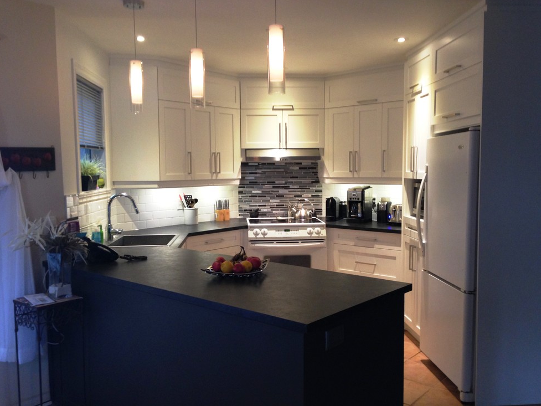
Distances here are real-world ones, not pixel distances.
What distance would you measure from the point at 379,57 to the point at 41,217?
3213 mm

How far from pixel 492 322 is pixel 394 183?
1965 millimetres

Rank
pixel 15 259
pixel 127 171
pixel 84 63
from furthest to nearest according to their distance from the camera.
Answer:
pixel 127 171, pixel 84 63, pixel 15 259

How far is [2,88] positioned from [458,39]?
2963mm

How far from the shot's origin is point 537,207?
2837mm

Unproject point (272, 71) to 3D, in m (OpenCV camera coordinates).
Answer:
(0.01, -0.61, 2.12)

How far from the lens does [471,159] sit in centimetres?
284

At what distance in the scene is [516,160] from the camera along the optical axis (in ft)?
9.26

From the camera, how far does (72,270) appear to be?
8.95 ft

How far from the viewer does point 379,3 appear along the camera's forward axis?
115 inches

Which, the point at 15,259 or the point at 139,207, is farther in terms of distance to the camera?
the point at 139,207

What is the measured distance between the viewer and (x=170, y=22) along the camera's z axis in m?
3.25

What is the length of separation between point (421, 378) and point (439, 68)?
2.31m

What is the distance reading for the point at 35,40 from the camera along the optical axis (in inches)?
113

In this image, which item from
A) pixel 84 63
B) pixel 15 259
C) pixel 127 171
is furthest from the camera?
pixel 127 171

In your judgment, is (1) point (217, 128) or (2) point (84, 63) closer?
(2) point (84, 63)

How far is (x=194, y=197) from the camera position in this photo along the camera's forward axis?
5088 mm

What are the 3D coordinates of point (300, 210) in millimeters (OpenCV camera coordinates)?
(341, 87, 5105)

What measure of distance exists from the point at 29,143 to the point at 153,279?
131cm

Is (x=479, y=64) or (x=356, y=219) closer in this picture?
(x=479, y=64)

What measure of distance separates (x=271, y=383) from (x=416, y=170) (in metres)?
2.70

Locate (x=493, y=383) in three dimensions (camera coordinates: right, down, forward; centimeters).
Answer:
(143, 116, 292)

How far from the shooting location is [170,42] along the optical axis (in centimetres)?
375
